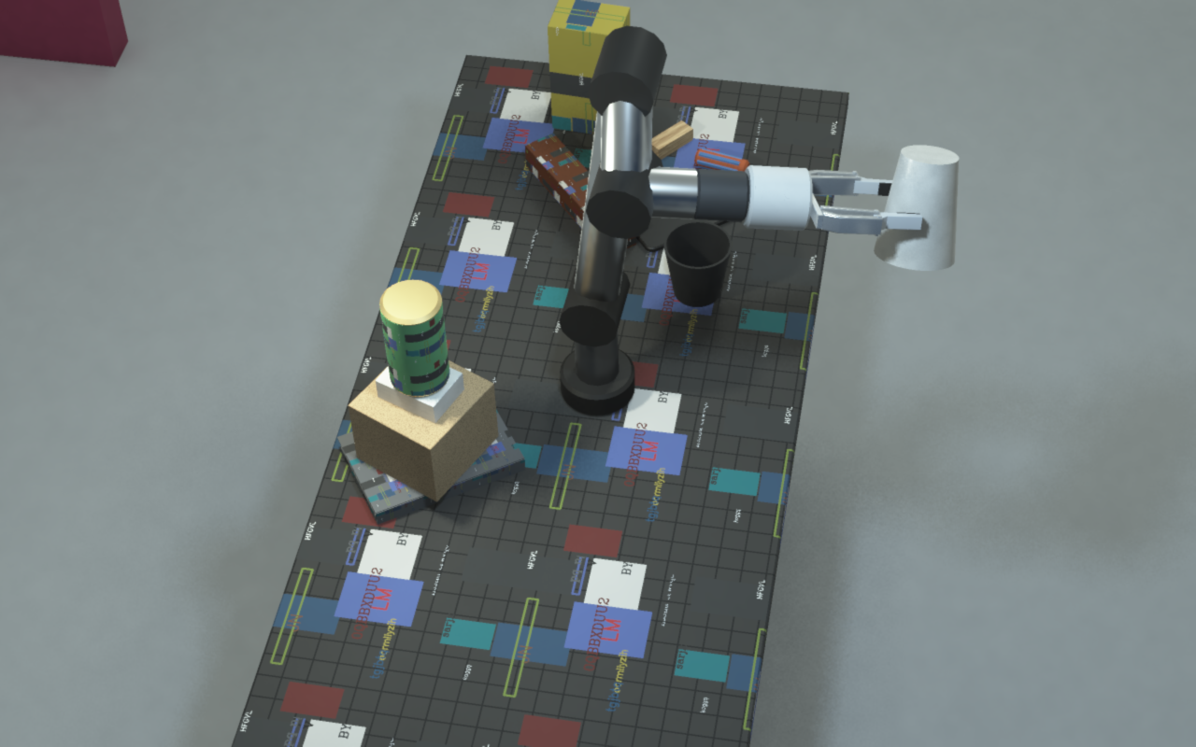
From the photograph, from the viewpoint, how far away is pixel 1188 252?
353.9cm

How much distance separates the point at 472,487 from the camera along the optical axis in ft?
7.996

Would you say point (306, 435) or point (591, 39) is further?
point (306, 435)

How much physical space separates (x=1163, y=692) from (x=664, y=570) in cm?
96.3

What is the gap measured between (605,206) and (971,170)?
1660 millimetres

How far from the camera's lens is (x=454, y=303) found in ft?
8.645

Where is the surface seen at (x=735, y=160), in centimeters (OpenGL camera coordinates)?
(17.6, 27.3, -276.2)

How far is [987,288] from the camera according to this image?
3496 millimetres

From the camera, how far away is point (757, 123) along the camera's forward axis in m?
2.842

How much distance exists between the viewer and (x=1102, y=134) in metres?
3.735

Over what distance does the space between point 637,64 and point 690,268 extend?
18.37 inches

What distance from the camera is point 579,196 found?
2702mm

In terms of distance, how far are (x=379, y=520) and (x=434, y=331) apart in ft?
0.829

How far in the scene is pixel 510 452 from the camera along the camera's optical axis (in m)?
2.449

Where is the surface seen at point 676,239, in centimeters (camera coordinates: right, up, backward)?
(9.4, 16.2, -261.0)

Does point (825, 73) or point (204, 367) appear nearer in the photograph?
point (204, 367)

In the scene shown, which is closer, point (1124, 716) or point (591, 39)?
point (591, 39)
